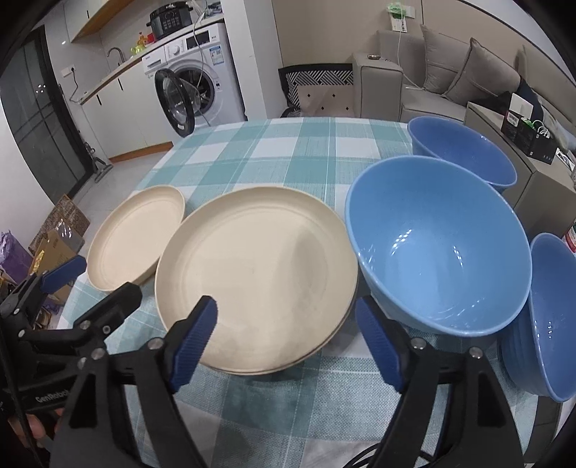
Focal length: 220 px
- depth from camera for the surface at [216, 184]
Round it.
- Approx. 34 centimetres.
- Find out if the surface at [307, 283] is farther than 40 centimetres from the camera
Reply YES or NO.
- NO.
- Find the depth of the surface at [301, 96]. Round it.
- Approx. 147 centimetres.
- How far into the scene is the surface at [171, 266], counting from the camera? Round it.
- Approx. 22 centimetres.
